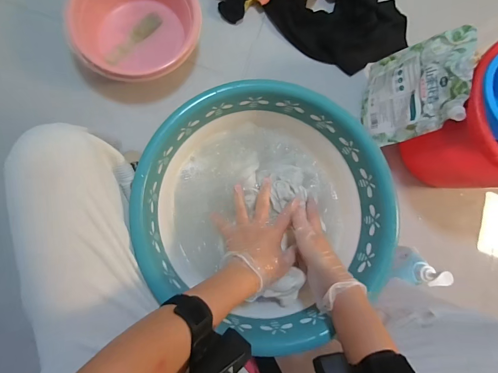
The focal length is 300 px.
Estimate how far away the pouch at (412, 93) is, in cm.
71.1
